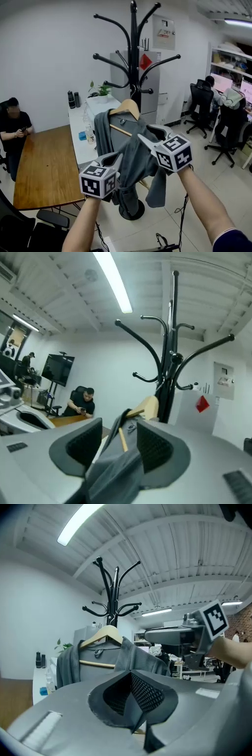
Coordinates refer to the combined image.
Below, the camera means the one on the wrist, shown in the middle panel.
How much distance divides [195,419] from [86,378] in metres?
2.08

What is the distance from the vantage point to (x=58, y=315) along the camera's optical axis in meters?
1.97

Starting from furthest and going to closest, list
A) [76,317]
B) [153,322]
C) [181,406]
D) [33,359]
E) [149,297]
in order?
[33,359], [76,317], [153,322], [149,297], [181,406]

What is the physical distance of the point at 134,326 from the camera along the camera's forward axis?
2.00 meters

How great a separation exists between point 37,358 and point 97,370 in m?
3.52

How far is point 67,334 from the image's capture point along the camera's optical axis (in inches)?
105.76

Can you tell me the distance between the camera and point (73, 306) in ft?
5.40

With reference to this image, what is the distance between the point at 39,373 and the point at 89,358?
2.57 m

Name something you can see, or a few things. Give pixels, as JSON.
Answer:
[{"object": "grey garment", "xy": [110, 480]}, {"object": "hanger", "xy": [148, 407]}]

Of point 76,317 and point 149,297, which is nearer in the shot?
point 149,297

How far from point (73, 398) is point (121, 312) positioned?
2.00 metres

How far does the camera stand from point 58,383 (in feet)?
5.73

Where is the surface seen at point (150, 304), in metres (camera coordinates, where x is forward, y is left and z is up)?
(1.331, -0.471, 1.294)

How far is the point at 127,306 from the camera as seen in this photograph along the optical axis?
109.3 centimetres

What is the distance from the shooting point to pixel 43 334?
9.911 feet

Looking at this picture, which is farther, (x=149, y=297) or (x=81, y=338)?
(x=81, y=338)

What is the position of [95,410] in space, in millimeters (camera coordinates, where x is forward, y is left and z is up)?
(1725, 611, -663)

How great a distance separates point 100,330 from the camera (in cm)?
227.0
